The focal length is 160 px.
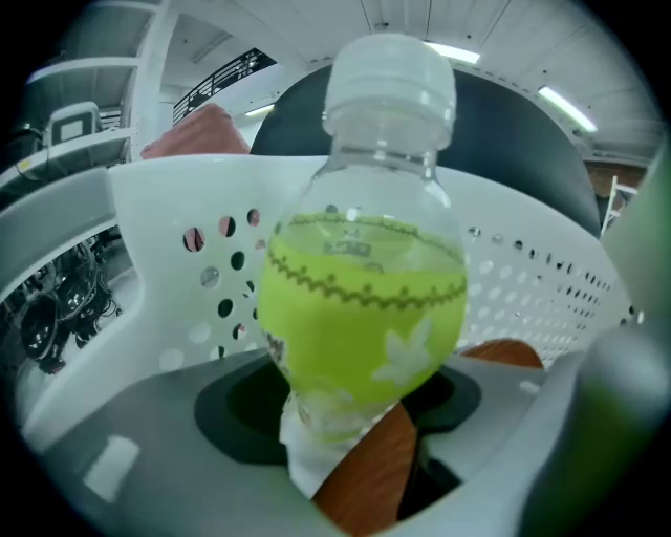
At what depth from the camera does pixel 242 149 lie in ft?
1.370
